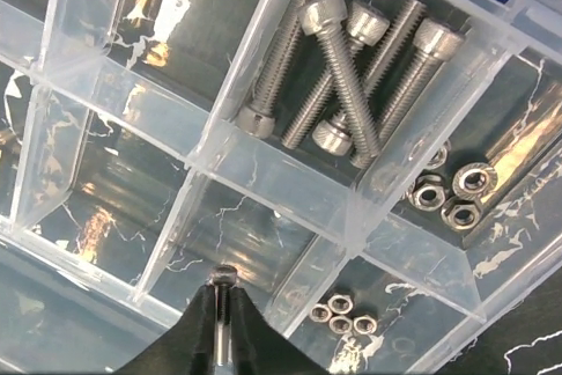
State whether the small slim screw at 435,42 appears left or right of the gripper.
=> That's right.
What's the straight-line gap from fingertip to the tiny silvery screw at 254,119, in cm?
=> Roughly 5.9 cm.
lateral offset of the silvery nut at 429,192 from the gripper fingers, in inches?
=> Looks like 2.8 in to the right.
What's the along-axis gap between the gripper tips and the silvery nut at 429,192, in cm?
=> I'd say 2.9 cm.
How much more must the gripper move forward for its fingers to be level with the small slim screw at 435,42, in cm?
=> Around 3.8 cm to go.
